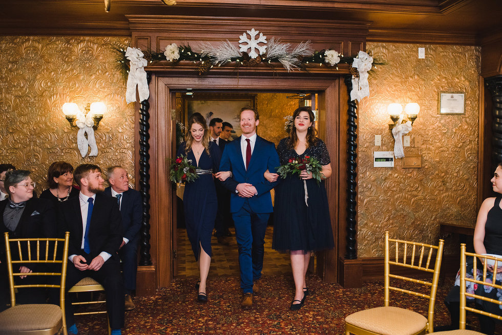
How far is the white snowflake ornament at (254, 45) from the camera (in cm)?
418.4
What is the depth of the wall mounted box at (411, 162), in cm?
480.1
